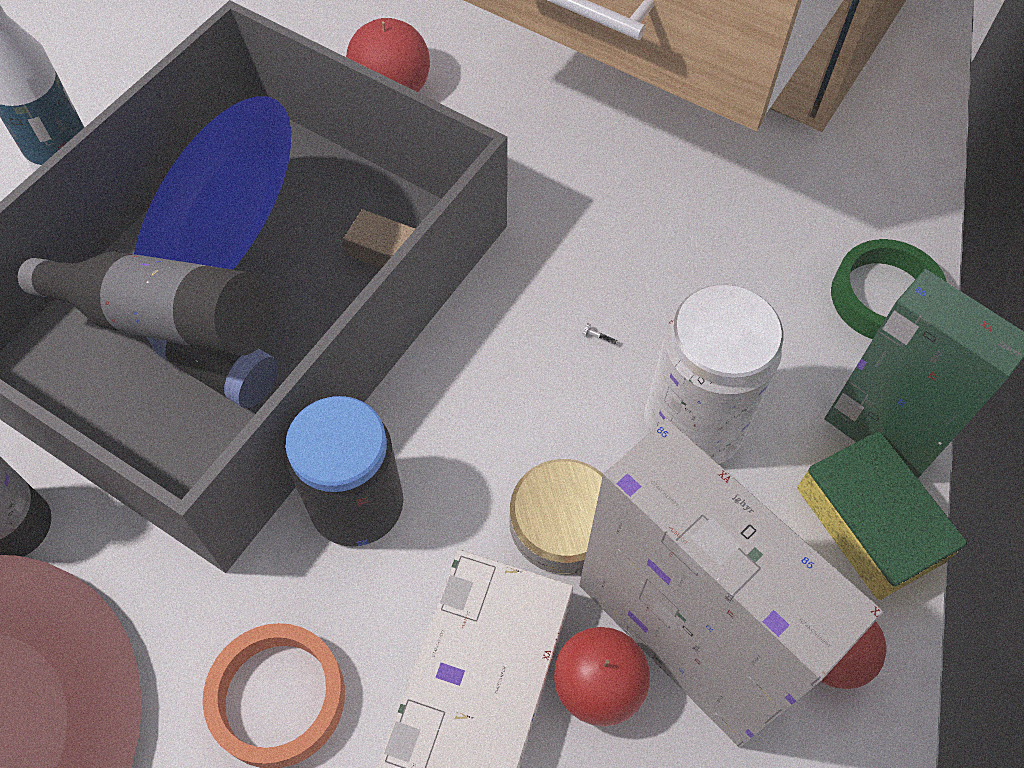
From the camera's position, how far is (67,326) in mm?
880

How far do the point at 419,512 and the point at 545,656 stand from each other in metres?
0.161

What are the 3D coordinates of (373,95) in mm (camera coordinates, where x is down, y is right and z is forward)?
(-254, -122, 884)

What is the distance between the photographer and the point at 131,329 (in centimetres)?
74.7

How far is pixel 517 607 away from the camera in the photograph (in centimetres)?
72.6

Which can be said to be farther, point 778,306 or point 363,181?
point 363,181

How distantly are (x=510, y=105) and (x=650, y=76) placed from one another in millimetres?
259

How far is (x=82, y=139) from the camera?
0.830 meters

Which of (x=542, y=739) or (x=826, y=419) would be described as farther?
(x=826, y=419)

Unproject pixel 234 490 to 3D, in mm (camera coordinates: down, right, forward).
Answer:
(76, -198, 719)

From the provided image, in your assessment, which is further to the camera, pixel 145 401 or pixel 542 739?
pixel 145 401

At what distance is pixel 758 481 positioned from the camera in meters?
0.817

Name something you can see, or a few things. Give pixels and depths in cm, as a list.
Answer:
- box [716, 584]: 56.0 cm
- bottle [161, 299]: 71.4 cm

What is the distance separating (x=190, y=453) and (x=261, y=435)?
0.139 m

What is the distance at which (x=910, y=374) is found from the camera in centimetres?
72.9

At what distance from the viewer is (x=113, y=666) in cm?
72.6

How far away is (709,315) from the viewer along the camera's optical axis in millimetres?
713

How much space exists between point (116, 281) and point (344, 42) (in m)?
0.441
